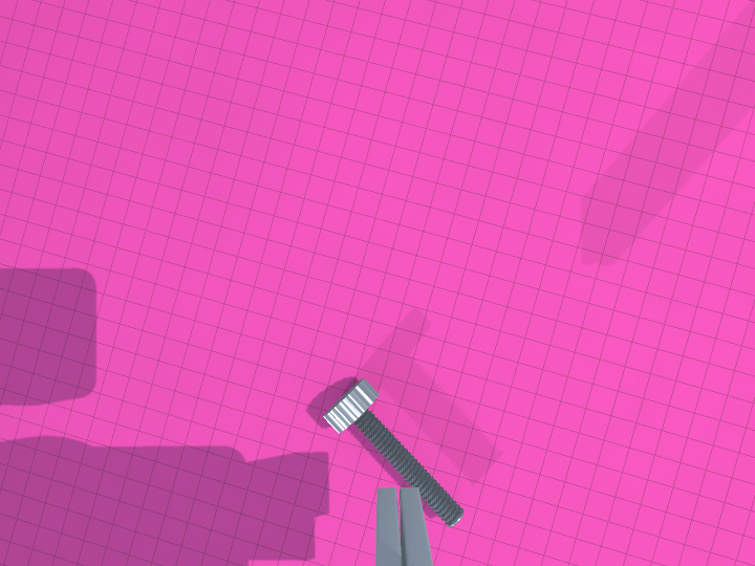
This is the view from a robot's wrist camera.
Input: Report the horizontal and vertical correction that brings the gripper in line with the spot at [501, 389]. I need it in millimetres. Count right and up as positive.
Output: 38, 28
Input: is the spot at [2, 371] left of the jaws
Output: Yes.
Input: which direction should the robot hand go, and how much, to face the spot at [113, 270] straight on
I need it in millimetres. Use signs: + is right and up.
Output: -104, 70
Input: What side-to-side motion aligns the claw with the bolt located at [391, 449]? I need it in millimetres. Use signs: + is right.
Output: -1
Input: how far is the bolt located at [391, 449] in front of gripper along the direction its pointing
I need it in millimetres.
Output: 40
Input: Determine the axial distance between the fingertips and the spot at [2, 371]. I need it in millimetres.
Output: 61
